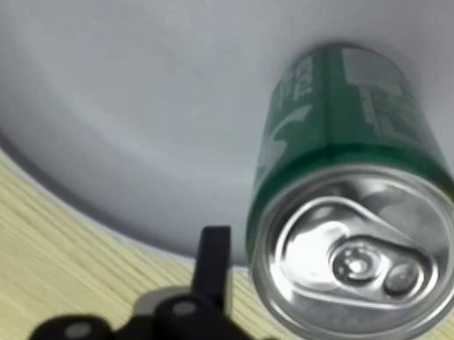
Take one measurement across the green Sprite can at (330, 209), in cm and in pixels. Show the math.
Real size: about 5.0 cm
Opposite edges: (246, 249), (441, 158)
Apparent size = sqrt((441 - 246)^2 + (249 - 158)^2) = 215 px
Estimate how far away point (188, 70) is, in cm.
24.5
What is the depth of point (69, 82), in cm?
25.2
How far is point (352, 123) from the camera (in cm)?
16.0
